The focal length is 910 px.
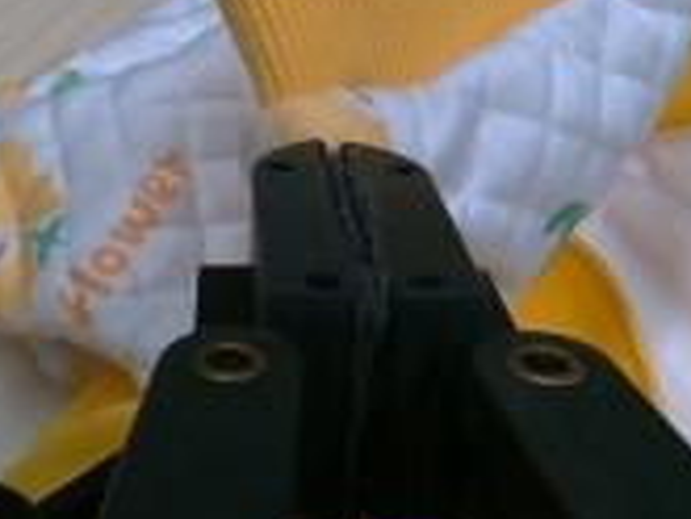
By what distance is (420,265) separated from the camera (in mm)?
84

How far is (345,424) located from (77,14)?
163 millimetres

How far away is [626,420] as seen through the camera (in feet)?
0.225

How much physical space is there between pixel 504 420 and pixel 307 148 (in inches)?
1.88

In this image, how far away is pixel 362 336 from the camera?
8.2 centimetres

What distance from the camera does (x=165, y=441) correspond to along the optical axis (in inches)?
2.48

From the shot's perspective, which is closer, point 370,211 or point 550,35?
point 370,211

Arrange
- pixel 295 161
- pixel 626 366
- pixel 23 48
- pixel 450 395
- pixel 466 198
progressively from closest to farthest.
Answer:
pixel 450 395 → pixel 295 161 → pixel 466 198 → pixel 626 366 → pixel 23 48

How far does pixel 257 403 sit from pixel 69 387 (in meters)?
0.116

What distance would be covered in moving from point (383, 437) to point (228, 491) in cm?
2.6

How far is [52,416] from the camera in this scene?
0.171 metres

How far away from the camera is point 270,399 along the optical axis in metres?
0.068

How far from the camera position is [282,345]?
7.4 cm

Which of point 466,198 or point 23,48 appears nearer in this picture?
point 466,198

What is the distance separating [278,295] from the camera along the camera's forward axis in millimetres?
79

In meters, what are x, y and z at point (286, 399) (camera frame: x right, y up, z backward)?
(-0.004, -0.010, -0.068)

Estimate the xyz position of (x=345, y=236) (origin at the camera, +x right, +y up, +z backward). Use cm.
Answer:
(0.0, 0.2, -8.9)

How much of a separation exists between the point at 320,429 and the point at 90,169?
8.4 centimetres

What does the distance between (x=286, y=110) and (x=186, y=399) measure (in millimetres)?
58

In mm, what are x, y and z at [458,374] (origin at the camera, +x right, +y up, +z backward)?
(9, -9, -78)

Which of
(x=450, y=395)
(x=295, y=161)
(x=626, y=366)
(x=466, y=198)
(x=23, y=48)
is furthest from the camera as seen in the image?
(x=23, y=48)

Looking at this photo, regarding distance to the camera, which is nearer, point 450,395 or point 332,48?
point 450,395

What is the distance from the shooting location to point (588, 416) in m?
0.069
